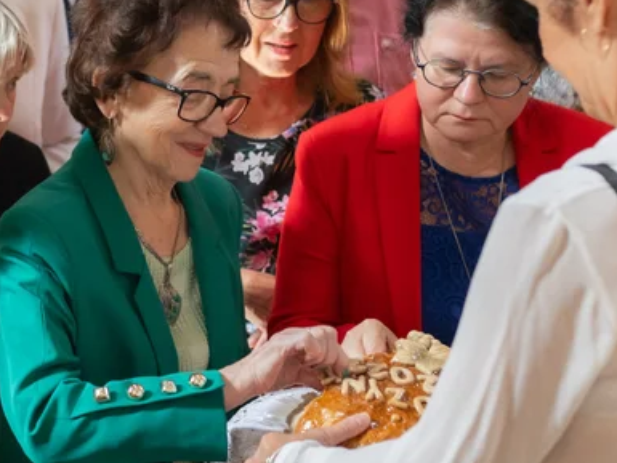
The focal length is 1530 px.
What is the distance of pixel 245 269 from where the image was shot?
3.11 m

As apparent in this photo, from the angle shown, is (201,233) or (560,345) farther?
(201,233)

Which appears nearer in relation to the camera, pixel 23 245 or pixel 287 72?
pixel 23 245

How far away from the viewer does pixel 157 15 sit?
7.50 feet

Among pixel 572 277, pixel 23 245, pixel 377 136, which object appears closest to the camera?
pixel 572 277

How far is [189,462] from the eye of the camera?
7.76ft

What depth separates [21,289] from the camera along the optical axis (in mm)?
2170

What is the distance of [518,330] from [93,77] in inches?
34.1

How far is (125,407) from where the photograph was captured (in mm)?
2095

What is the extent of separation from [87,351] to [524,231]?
0.77m

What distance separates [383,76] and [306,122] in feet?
2.19

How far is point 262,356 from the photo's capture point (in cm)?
218

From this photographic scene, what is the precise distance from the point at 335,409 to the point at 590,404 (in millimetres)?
441

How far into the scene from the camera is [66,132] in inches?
150

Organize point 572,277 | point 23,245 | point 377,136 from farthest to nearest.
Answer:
point 377,136, point 23,245, point 572,277

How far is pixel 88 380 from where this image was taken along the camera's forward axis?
86.9 inches

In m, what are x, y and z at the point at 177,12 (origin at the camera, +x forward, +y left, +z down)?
(2.30, 0.20, -0.33)

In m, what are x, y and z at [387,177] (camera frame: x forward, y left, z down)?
(2.65, -0.13, -0.09)

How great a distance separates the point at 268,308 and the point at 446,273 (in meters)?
0.52

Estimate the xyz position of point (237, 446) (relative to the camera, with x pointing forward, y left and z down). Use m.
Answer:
(2.24, 0.10, 0.31)

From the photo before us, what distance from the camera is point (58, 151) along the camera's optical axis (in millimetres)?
3745

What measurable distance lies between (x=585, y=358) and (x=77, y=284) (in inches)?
31.1

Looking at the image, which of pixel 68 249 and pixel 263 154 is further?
pixel 263 154
